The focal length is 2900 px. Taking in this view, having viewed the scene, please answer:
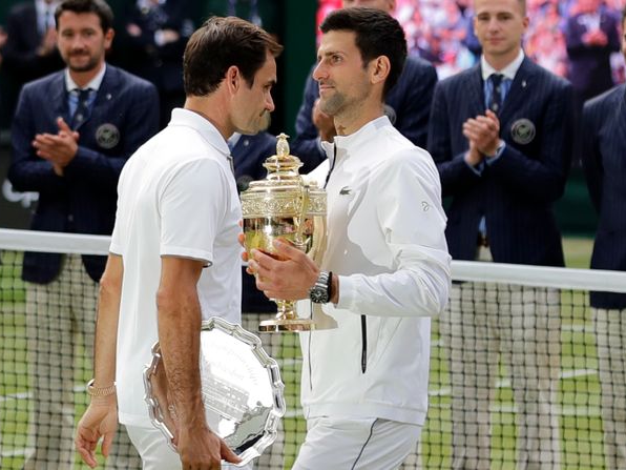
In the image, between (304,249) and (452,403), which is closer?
(304,249)

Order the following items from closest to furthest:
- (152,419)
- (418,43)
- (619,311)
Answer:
(152,419)
(619,311)
(418,43)

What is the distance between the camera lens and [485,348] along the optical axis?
16408mm

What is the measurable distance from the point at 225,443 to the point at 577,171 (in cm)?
2672

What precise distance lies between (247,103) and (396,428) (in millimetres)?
1260

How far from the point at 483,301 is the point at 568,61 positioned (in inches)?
697

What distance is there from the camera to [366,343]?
10.2 m

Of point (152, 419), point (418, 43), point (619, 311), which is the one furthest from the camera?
point (418, 43)

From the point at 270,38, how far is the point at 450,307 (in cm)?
681

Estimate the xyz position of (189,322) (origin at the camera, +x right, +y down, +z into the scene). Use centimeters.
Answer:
(-39, 27, 913)

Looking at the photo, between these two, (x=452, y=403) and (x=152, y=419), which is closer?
(x=152, y=419)

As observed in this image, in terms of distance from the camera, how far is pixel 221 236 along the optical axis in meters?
9.76

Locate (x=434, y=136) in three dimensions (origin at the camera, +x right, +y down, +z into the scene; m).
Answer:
(0.71, -0.58, 17.06)

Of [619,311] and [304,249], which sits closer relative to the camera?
[304,249]

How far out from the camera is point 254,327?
1700cm

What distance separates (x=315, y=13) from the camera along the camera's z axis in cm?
3534

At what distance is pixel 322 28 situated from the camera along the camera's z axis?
10891 mm

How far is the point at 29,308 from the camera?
17.3 meters

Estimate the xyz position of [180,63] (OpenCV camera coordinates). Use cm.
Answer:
(-156, -200, 3390)

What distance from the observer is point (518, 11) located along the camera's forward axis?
16.8m

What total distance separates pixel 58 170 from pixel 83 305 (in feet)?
2.66

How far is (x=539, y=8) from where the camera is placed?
33.8 metres

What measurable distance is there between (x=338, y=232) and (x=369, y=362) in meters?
0.50
